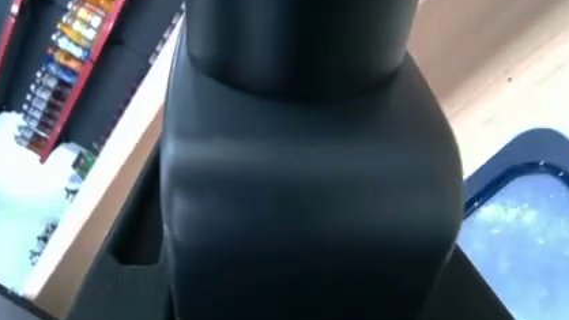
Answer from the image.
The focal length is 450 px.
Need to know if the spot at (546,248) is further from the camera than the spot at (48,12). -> No
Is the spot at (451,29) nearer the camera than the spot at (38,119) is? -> Yes
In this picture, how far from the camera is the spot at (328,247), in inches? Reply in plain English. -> The spot at (328,247) appears at a camera distance of 2.2 inches.
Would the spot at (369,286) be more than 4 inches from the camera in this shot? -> No
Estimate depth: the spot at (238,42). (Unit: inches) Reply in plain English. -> From the viewpoint of this photo, the spot at (238,42) is 2.3 inches away.
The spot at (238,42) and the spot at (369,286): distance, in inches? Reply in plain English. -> The distance from the spot at (238,42) to the spot at (369,286) is 1.4 inches.
